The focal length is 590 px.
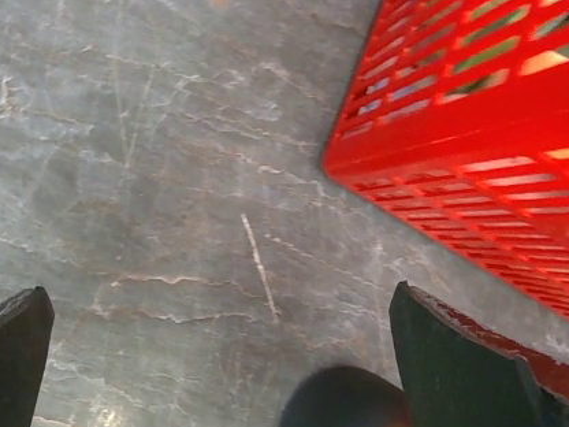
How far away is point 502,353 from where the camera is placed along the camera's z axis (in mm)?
102

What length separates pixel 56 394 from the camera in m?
0.293

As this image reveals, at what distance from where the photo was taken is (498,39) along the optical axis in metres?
0.256

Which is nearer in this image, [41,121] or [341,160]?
[41,121]

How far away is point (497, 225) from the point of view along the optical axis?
33.2cm

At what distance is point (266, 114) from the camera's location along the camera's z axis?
1.211 feet

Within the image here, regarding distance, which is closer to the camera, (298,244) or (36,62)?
(36,62)

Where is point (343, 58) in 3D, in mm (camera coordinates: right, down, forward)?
(38, -103, 402)

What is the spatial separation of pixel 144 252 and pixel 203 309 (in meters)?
0.048

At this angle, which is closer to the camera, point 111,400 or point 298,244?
point 111,400

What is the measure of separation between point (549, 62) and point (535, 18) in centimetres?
2.6

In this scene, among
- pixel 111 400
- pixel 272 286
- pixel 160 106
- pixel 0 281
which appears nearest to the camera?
pixel 0 281

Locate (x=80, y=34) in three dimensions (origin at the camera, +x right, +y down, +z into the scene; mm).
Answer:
(-112, -98, 316)

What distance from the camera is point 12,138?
0.966ft

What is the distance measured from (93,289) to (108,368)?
0.044 meters

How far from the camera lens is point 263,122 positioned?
368 millimetres

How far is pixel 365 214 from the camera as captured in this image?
400mm

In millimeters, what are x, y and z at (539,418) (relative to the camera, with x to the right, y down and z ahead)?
(35, 28, 84)

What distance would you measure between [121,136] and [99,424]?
6.18 inches

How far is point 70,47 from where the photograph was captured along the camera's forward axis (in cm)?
31.3

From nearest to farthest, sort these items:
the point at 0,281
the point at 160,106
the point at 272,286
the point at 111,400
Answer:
the point at 0,281 → the point at 111,400 → the point at 160,106 → the point at 272,286

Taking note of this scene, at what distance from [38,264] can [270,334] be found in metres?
0.142

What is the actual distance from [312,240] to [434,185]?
0.094 m
